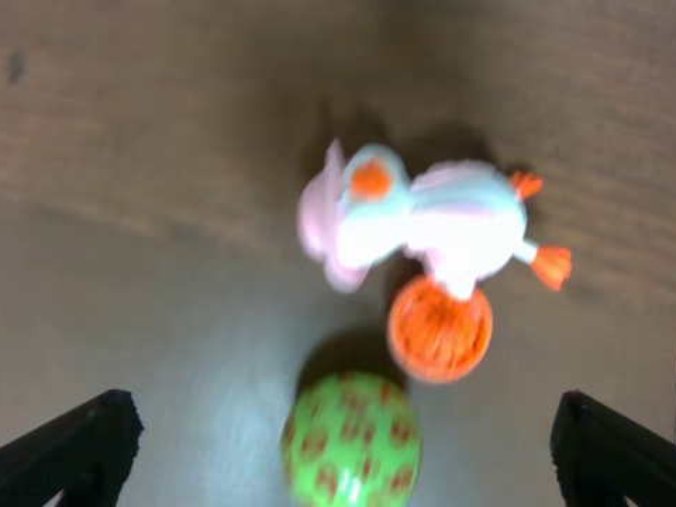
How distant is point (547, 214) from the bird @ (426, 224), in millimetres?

90

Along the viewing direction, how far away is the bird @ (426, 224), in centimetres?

20.5

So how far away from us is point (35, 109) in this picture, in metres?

0.238

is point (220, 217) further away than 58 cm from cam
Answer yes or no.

No

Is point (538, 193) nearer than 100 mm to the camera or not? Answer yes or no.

No

